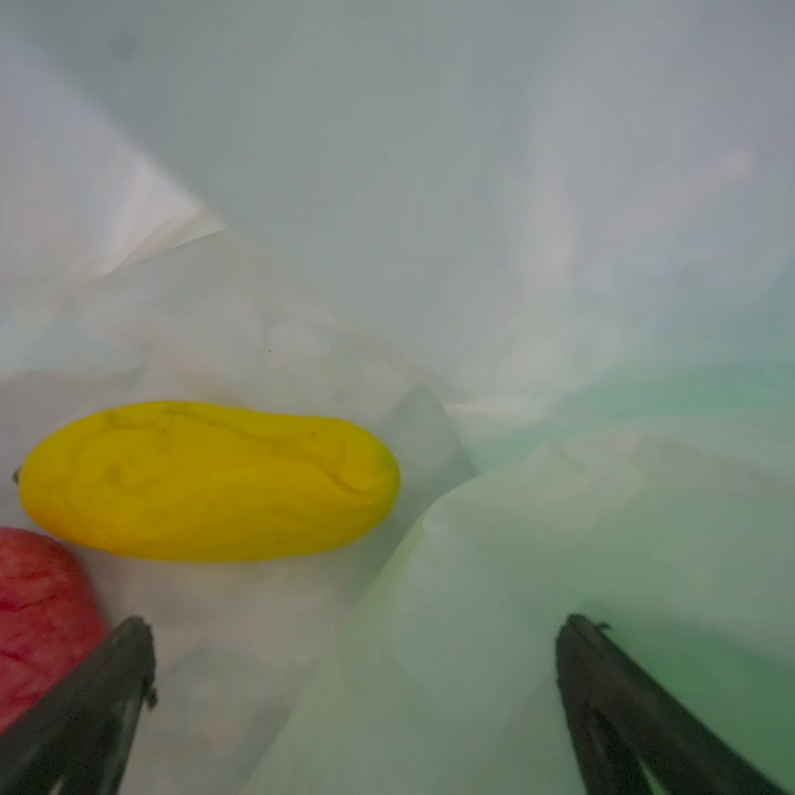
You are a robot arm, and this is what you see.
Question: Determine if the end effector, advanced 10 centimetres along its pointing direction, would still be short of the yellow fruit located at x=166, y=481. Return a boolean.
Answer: false

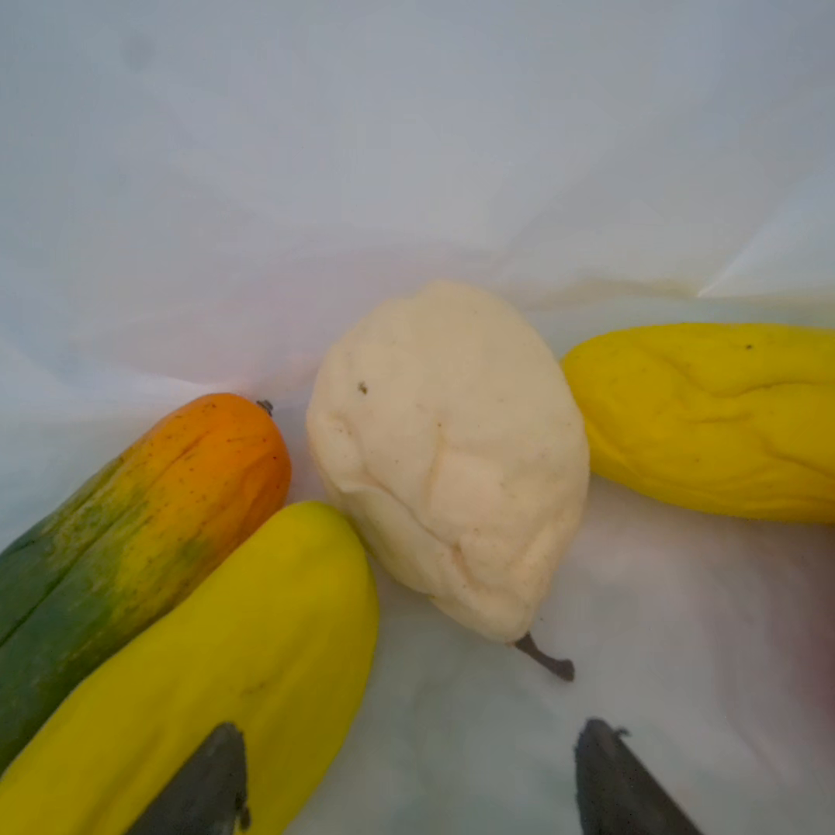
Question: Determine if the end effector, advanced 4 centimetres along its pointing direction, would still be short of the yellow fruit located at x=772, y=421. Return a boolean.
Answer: true

